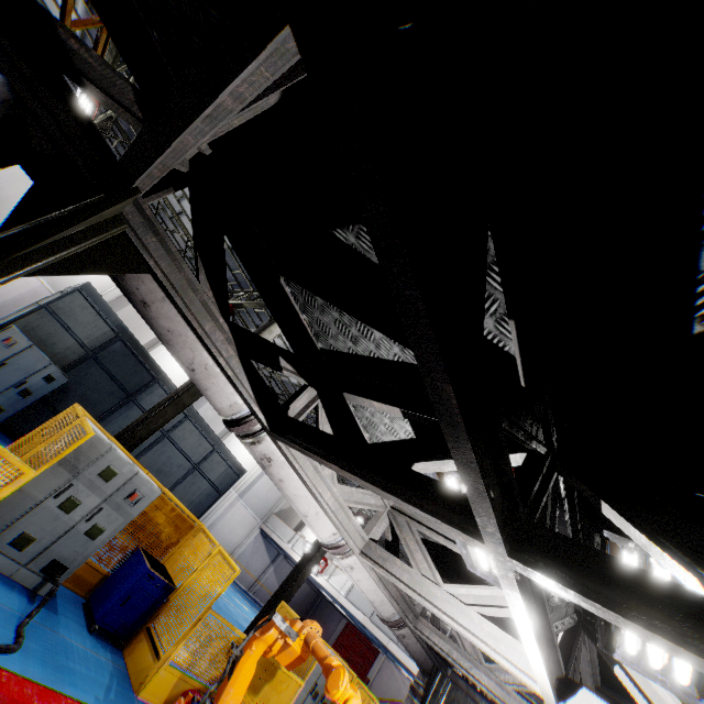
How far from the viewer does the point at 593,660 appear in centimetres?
349

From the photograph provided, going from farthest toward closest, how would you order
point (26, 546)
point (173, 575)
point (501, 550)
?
1. point (173, 575)
2. point (26, 546)
3. point (501, 550)

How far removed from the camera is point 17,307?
17.5 meters

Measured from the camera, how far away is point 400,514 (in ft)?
13.5

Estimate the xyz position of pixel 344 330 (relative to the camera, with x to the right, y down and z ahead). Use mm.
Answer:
(-56, -169, 2775)

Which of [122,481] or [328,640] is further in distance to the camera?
[328,640]

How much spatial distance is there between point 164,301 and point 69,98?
118 centimetres

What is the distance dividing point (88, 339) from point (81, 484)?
768 centimetres

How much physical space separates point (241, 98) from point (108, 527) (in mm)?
7801

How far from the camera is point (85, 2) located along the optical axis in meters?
10.3

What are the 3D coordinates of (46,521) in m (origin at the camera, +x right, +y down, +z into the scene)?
(-5.03, 2.80, 5.80)

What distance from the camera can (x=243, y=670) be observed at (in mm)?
3789

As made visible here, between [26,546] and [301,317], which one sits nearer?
[301,317]

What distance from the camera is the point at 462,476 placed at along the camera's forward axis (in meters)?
1.34

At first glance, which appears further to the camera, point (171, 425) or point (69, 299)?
point (171, 425)

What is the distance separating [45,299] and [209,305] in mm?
19801

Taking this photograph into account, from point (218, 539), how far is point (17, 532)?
24.0 m

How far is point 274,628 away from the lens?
3986 millimetres

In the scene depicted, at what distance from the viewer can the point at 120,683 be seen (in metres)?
5.75

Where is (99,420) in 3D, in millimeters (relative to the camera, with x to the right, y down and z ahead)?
(-8814, 2400, 12289)

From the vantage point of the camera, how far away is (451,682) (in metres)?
5.65

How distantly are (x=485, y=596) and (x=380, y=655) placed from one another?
33616 mm

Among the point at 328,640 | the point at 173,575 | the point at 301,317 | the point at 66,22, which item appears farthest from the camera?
the point at 328,640
